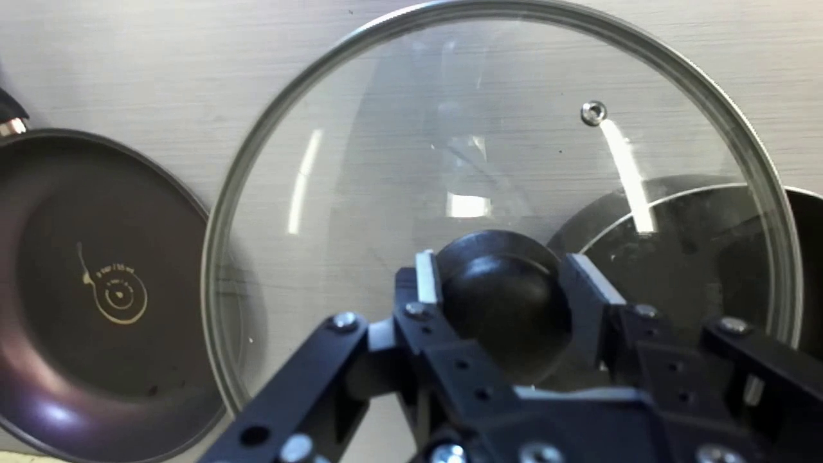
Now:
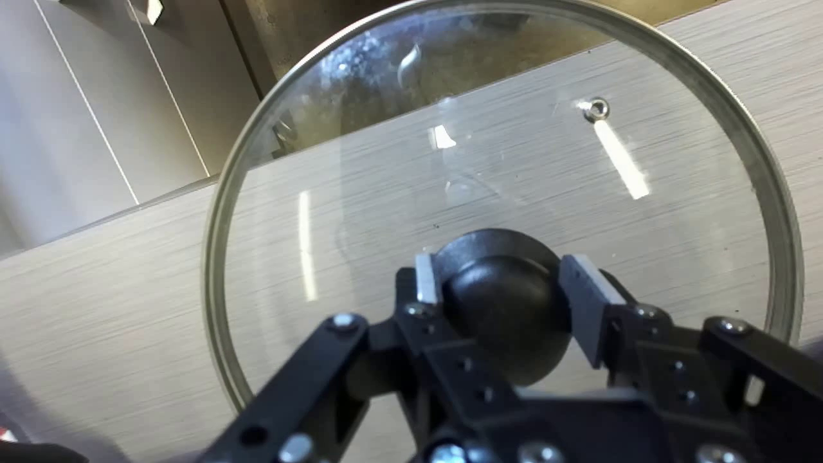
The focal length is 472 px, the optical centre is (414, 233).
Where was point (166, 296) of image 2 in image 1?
[137, 22]
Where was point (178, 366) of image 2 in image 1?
[129, 85]
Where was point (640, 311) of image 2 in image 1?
on the gripper
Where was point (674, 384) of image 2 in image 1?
on the gripper
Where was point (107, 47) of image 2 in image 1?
out of view
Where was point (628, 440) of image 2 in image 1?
on the gripper
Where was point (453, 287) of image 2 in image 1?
moved
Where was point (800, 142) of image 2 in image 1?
[647, 24]
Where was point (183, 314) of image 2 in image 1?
[146, 41]
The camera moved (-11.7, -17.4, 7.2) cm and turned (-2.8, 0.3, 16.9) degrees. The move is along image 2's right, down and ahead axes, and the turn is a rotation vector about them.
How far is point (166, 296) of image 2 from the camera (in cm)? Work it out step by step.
Same point in image 1: (137, 22)
Lens distortion: small
Corrected for the turn = (137, 22) rotated by (2.8, -0.3, -16.9) degrees = (74, 86)
Disparity in y = 86 - 296 = -210 px
Pixels from centre = 86 - 233 = -147 px
Depth = (focal length * move down - pixels from centre * move ahead) / disparity = (472 * (-17.4) - (-147) * 7.2) / (-210) = (-8212.8 - (-1058.4)) / (-210) = -7154.4 / (-210) = 34.1 cm
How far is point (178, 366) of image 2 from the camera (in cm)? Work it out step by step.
Same point in image 1: (129, 85)
Lens distortion: small
Corrected for the turn = (129, 85) rotated by (2.8, -0.3, -16.9) degrees = (88, 151)
Disparity in y = 151 - 366 = -215 px
Pixels from centre = 151 - 233 = -82 px
Depth = (focal length * move down - pixels from centre * move ahead) / disparity = (472 * (-17.4) - (-82) * 7.2) / (-215) = (-8212.8 - (-590.4)) / (-215) = -7622.4 / (-215) = 35.5 cm
